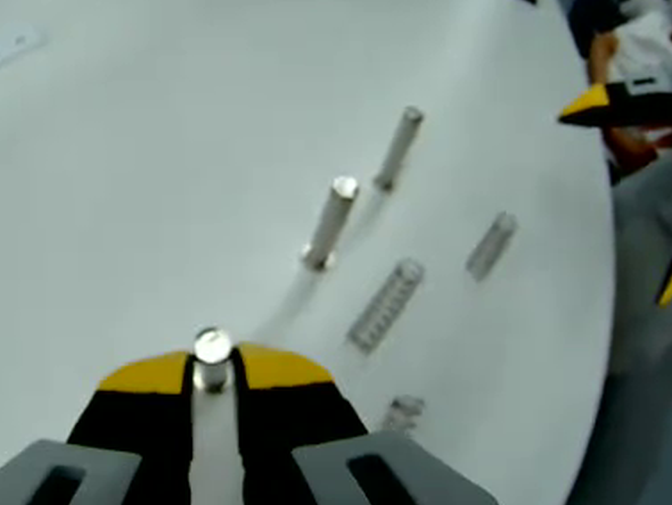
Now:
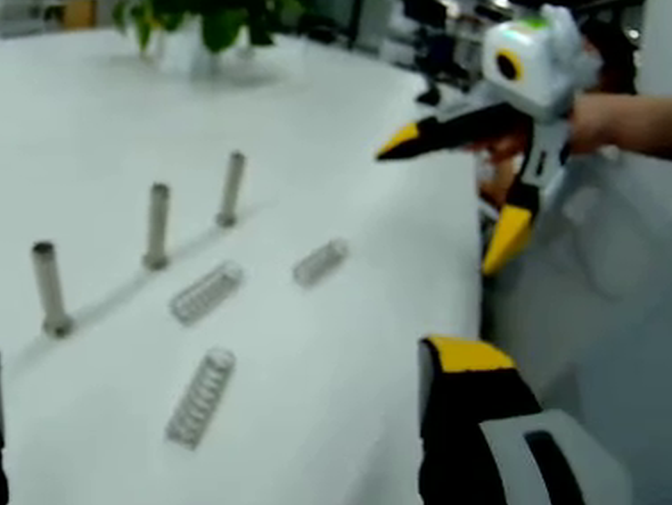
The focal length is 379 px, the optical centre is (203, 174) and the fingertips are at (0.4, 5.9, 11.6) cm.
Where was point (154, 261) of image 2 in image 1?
[318, 260]
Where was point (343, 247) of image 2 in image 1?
[510, 222]
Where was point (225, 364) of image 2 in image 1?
[415, 413]
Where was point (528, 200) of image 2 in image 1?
out of view
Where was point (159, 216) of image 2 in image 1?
[335, 217]
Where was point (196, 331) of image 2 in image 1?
[378, 359]
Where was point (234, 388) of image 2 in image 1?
[429, 439]
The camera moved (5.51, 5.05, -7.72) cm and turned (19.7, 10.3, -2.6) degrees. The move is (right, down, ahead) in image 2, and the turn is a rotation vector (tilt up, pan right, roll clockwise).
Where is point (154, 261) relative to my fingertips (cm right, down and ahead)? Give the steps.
Match in image 1: (318, 260)
Lens distortion: small
With the camera's turn undone = (318, 260) rotated by (-19.7, -10.3, 2.6) degrees = (250, 413)
Disparity in y = 413 - 261 = 152 px
Pixels from centre = 413 - 174 = 239 px
Depth = (focal length × move down - pixels from centre × move ahead) / disparity = (379 × 5.05 - 239 × (-7.72)) / 152 = (1913.95 - (-1845.08)) / 152 = 3759.03 / 152 = 24.7 cm
Right of the camera ≈ -3.3 cm
Down from the camera ≈ 5.8 cm
From the fingertips = (right, down, depth) - fingertips = (-3.3, 5.8, 24.7) - (0.4, 5.9, 11.6) = (-3.7, -0.1, 13.1) cm
Between the fingers? no
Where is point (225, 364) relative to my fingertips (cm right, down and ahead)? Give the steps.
Match in image 1: (415, 413)
Lens distortion: too large to triangulate
Estimated depth ≈ 17.8 cm
Right of the camera ≈ 1.1 cm
Down from the camera ≈ 9.8 cm
From the fingertips = (right, down, depth) - fingertips = (1.1, 9.8, 17.8) - (0.4, 5.9, 11.6) = (0.7, 3.9, 6.2) cm
Between the fingers? no
